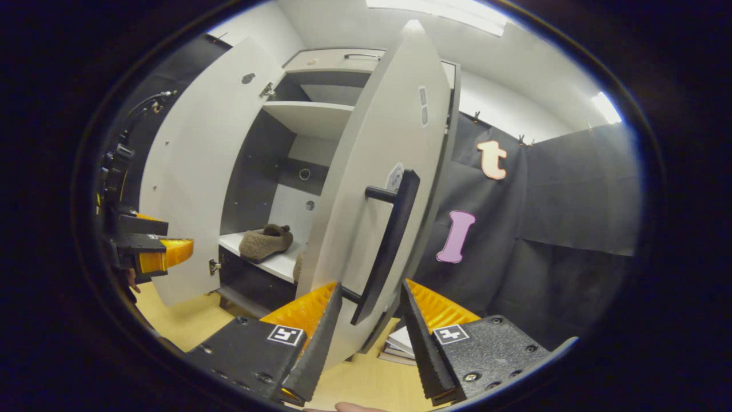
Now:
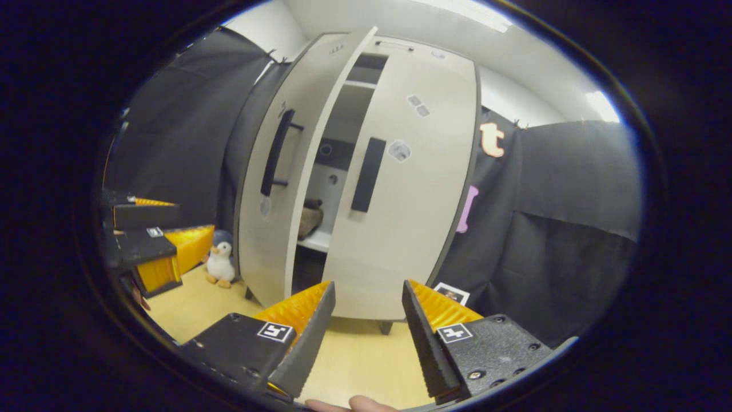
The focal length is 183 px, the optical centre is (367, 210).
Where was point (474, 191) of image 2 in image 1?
[470, 218]
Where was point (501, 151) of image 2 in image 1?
[503, 172]
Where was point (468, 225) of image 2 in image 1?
[463, 256]
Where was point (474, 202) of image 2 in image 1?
[470, 230]
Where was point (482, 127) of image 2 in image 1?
[482, 145]
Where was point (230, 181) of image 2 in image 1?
hidden
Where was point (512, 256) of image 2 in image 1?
[512, 287]
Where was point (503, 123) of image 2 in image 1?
[506, 141]
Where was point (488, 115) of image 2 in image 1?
[490, 132]
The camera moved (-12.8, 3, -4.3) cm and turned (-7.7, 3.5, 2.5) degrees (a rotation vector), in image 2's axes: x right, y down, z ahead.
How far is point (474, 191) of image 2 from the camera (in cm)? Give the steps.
In image 1: (470, 218)
Lens distortion: too large to triangulate
Estimated depth ≈ 94.5 cm
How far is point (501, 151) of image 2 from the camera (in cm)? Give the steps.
In image 1: (503, 172)
Lens distortion: too large to triangulate
Estimated depth ≈ 87.0 cm
